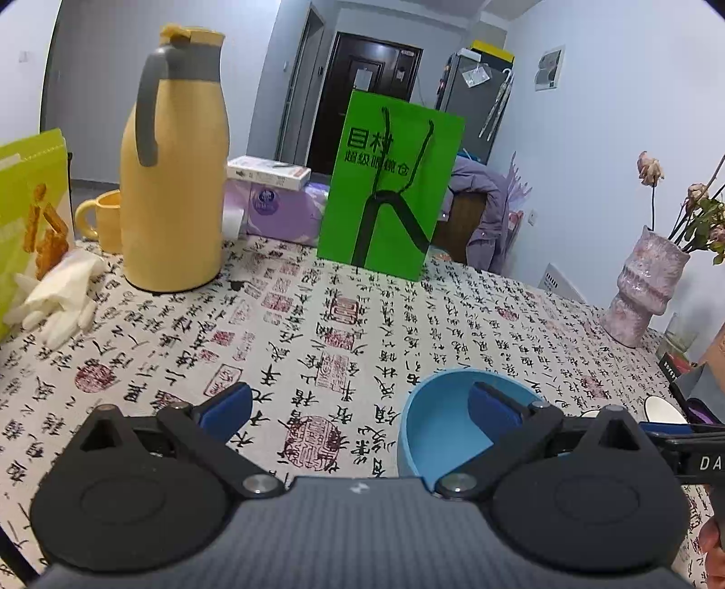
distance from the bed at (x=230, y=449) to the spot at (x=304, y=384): not in the image
closer to viewer the spot at (x=303, y=160) vs the spot at (x=131, y=405): the spot at (x=131, y=405)
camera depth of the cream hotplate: not in this picture
depth at the green paper bag: 50 cm
range to the spot at (x=524, y=106): 213 cm
yellow mug (x, y): (x=102, y=222)
nearer item, the blue bowl vs the spot at (x=586, y=100): the blue bowl
